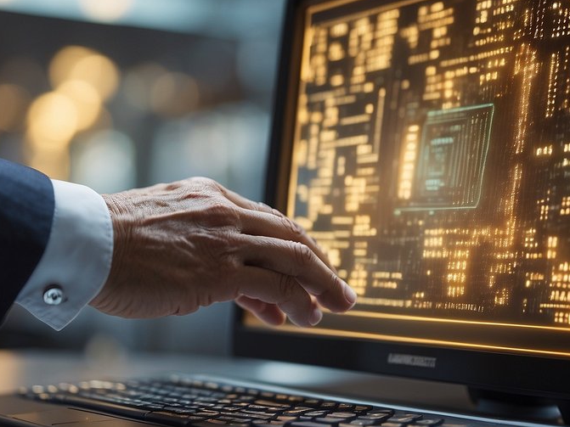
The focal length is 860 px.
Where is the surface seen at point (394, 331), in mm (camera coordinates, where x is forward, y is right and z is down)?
(762, 96, 103)

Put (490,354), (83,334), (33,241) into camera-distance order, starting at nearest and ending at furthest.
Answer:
1. (33,241)
2. (490,354)
3. (83,334)

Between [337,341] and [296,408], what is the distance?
0.19m

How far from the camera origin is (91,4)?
4922mm

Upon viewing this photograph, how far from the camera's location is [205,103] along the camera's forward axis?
4969 mm

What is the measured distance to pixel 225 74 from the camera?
16.5 ft

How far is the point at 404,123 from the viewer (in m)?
0.78

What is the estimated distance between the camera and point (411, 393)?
898 millimetres

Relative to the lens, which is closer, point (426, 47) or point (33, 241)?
point (33, 241)

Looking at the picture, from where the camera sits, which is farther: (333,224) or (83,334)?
(83,334)

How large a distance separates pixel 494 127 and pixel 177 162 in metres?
4.29

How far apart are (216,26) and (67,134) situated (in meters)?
1.29

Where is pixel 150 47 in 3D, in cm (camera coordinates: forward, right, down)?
(524, -82, -102)

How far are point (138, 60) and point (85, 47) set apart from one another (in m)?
0.34

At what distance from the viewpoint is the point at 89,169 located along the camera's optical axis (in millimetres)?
5584

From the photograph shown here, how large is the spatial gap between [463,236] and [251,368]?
54 centimetres

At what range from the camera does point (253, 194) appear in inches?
146

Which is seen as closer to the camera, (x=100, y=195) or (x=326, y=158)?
(x=100, y=195)

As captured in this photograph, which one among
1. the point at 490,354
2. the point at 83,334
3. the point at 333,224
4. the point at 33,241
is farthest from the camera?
the point at 83,334

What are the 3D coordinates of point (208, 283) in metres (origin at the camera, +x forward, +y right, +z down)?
(0.65, -0.06, 0.05)

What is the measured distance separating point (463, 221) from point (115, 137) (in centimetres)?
496

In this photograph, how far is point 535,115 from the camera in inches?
26.1

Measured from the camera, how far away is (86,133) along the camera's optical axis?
5.57m
